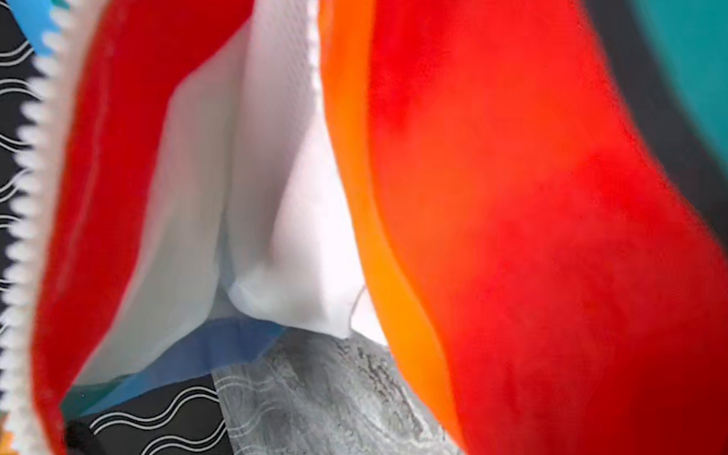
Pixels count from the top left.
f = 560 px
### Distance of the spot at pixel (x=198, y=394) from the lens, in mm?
681 millimeters

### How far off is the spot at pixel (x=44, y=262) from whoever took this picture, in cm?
10.3 centimeters

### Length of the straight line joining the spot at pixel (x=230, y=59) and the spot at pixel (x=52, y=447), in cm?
7.5 centimeters

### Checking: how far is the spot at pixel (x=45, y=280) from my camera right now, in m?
0.104 meters

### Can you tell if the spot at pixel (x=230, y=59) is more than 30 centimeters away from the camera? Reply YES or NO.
NO

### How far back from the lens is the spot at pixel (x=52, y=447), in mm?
111 millimeters

